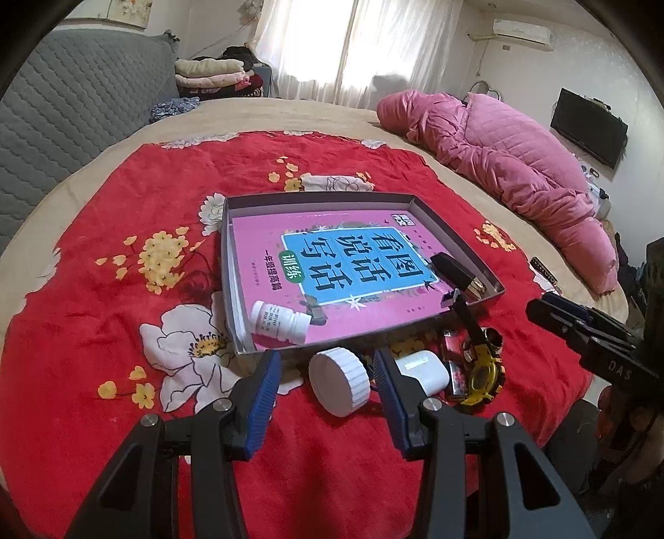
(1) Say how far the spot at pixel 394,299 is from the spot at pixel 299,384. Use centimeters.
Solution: 13.2cm.
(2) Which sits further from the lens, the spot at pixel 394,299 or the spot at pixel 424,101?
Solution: The spot at pixel 424,101.
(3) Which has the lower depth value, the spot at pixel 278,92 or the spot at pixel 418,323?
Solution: The spot at pixel 418,323.
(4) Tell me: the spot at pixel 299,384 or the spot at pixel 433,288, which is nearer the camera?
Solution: The spot at pixel 299,384.
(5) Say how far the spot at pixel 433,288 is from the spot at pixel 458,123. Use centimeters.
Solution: 92.9cm.
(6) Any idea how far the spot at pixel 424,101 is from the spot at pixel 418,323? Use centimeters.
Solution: 107.0cm.
